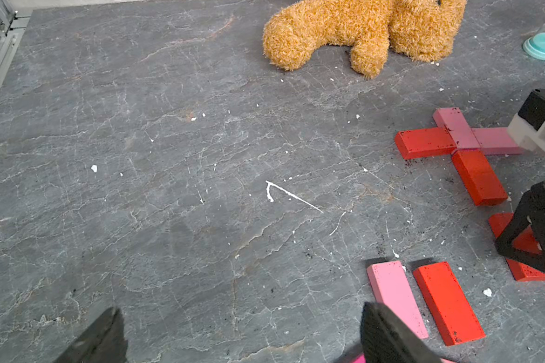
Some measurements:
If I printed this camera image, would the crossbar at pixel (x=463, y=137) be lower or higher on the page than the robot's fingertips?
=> Higher
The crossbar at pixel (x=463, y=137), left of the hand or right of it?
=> Right
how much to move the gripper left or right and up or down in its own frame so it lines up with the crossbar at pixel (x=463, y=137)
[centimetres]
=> Right 26.1 cm, then down 6.6 cm
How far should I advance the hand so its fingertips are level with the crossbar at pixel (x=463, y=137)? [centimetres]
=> Approximately 27.5 cm
